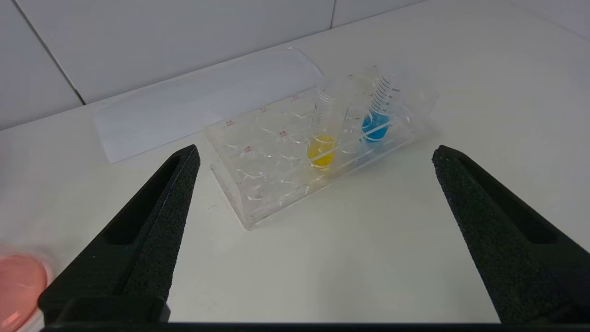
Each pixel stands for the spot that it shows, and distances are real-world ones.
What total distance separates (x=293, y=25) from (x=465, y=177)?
17.45 inches

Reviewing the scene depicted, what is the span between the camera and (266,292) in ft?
0.871

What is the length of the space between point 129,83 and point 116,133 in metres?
0.085

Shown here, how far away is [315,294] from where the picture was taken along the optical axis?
0.875 feet

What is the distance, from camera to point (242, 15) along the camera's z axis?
1.357ft

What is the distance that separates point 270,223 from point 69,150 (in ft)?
0.820

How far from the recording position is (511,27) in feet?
1.839

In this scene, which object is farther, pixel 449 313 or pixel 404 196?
pixel 404 196

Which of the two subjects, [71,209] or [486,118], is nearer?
[71,209]

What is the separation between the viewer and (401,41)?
0.509m

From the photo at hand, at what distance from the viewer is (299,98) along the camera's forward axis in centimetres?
30.8

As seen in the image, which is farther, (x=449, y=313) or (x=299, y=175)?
(x=299, y=175)

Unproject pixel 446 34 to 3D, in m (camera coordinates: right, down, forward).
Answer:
(0.278, -0.232, 0.532)

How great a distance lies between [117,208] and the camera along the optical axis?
30.4cm

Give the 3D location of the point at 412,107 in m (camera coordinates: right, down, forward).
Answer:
(0.168, -0.078, 0.415)

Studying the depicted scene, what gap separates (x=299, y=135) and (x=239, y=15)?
232 millimetres

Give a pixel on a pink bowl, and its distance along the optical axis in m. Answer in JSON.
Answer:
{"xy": [19, 285], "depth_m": 0.253}

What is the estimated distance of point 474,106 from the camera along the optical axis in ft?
1.390
